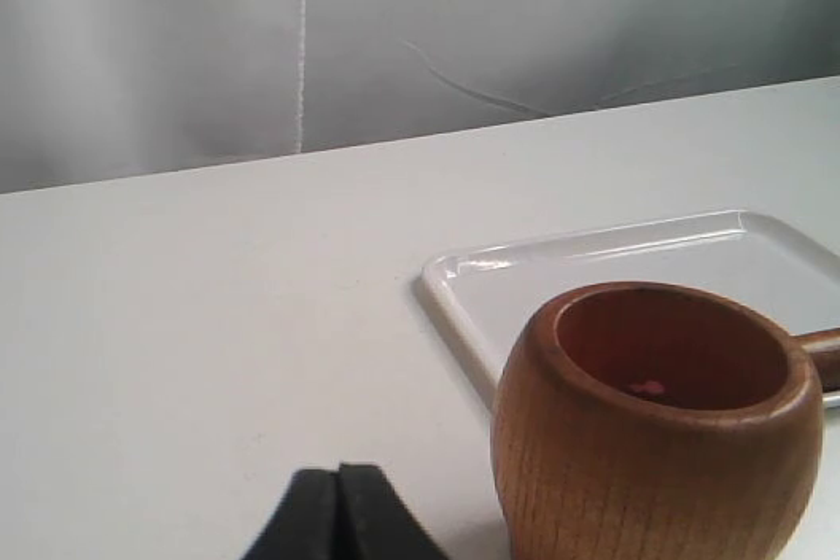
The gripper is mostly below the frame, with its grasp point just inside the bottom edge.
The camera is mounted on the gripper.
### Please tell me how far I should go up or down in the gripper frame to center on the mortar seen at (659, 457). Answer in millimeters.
34 millimeters down.

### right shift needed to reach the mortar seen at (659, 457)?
Yes.

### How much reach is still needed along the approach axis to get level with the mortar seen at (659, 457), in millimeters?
About 94 millimeters.

